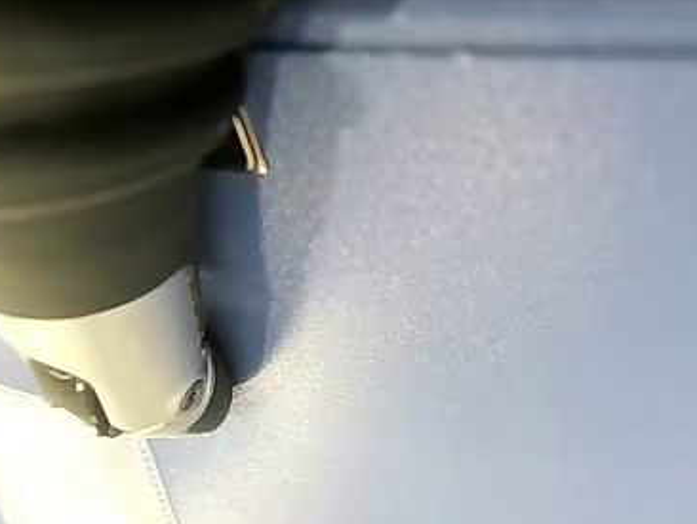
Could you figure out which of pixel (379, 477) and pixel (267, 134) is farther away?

pixel (379, 477)

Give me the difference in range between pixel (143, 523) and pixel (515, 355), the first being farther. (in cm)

7.2 cm

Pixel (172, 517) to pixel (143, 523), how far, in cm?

0.6 cm

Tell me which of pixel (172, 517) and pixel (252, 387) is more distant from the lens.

pixel (172, 517)

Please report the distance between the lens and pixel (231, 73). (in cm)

6.0 cm

